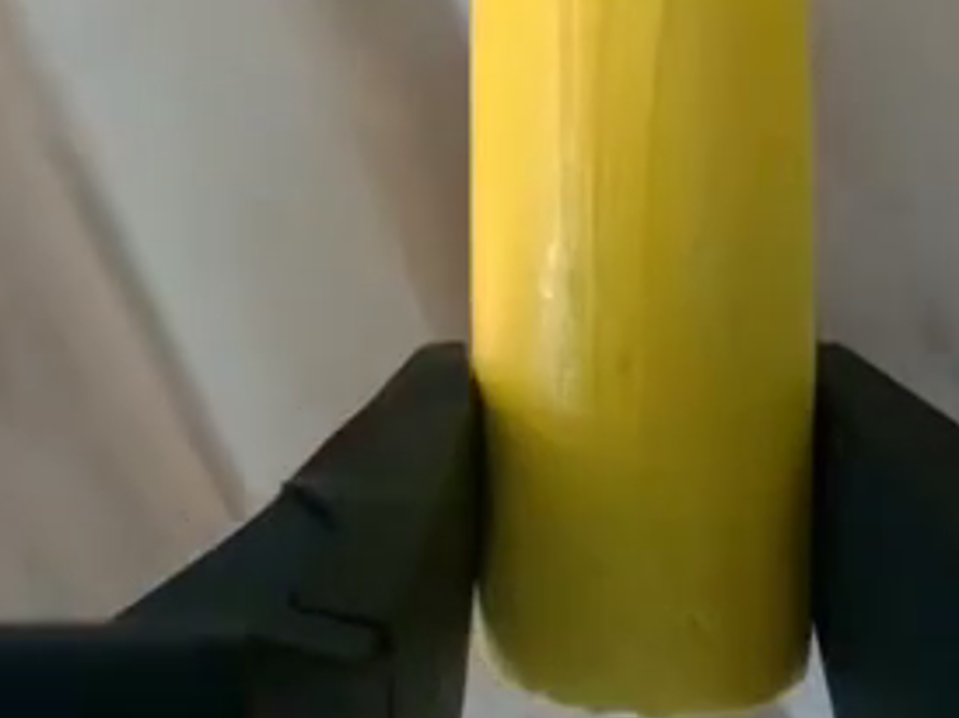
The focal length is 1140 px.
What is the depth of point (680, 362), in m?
0.086
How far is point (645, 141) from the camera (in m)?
0.086
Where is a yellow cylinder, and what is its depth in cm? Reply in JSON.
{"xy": [638, 29], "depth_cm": 8.7}
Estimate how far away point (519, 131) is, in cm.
9.1
